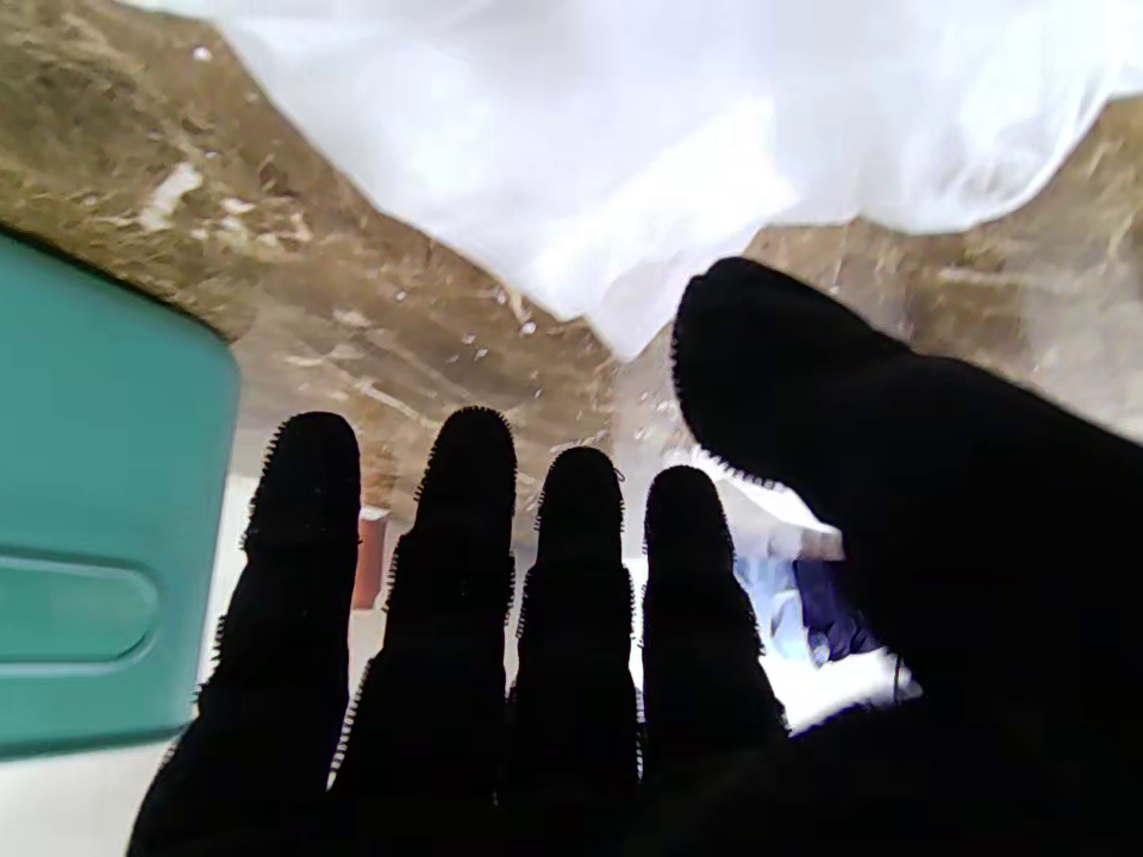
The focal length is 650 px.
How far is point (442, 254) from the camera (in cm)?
19.5
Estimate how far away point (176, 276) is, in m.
0.217
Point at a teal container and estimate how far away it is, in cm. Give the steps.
Location: (31, 394)
Edges: (30, 244), (30, 752)
Size in pixels = 752 - 244 = 508 px
Physical size ≈ 14.6 cm
Distance from the camera = focal length * physical size / size in pixels = 650 * 14.6 / 508 = 18.7 cm
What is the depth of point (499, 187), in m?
0.161
